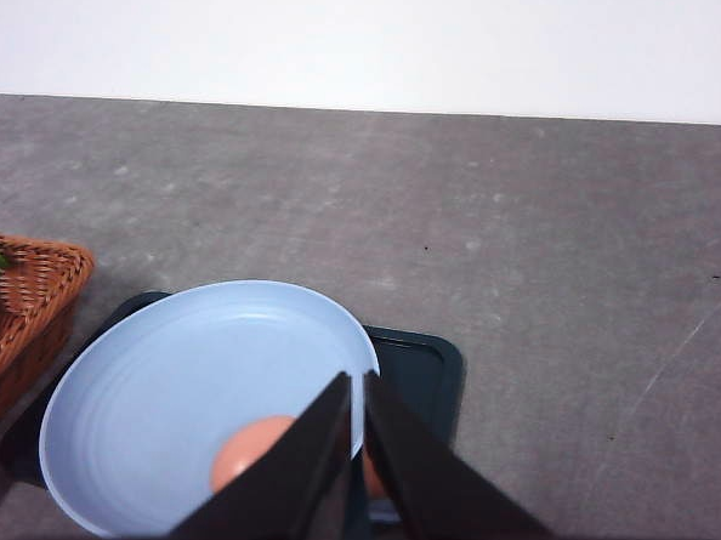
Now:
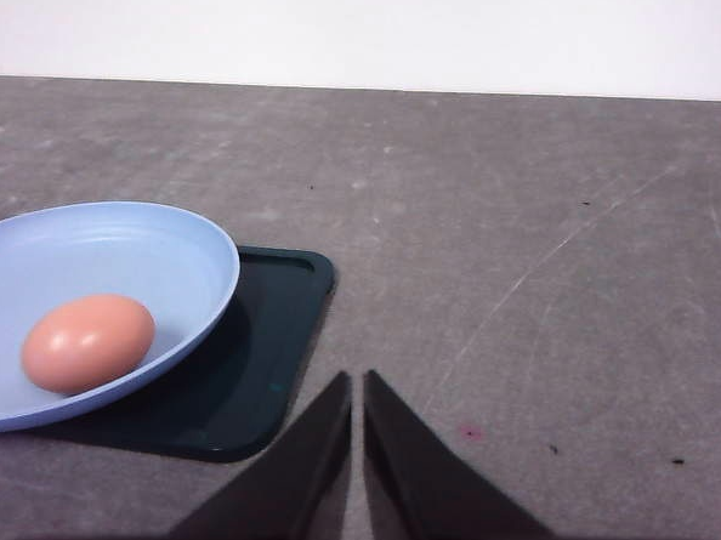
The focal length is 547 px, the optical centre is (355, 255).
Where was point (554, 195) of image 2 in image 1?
[681, 265]
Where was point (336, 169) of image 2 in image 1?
[448, 224]
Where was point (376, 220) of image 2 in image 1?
[496, 292]
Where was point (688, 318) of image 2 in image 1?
out of view
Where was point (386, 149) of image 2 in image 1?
[496, 198]
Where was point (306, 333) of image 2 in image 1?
[445, 439]
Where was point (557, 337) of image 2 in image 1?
[696, 456]
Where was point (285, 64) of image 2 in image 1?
[386, 90]
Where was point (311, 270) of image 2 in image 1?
[439, 359]
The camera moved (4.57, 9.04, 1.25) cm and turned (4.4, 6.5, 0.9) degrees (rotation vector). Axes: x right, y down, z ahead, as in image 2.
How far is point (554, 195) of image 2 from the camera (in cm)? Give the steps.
In image 1: (681, 265)
Lens distortion: small
Without the rotation = (681, 265) rotated by (-4.4, -6.5, -0.9) degrees = (603, 301)
Shift in y = 301 − 195 = 106 px
Pixels from centre = 301 − 255 = 46 px
Depth = (focal length × move down − pixels from centre × move ahead) / shift = (547 × 9.04 − 46 × 1.25) / 106 = (4944.88 − 57.5) / 106 = 4887.38 / 106 = 46.1 cm
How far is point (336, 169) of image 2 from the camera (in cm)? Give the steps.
In image 1: (448, 224)
Lens distortion: small
Without the rotation = (448, 224) rotated by (-4.4, -6.5, -0.9) degrees = (385, 265)
Shift in y = 265 − 169 = 96 px
Pixels from centre = 265 − 255 = 10 px
Depth = (focal length × move down − pixels from centre × move ahead) / shift = (547 × 9.04 − 10 × 1.25) / 96 = (4944.88 − 12.5) / 96 = 4932.38 / 96 = 51.4 cm
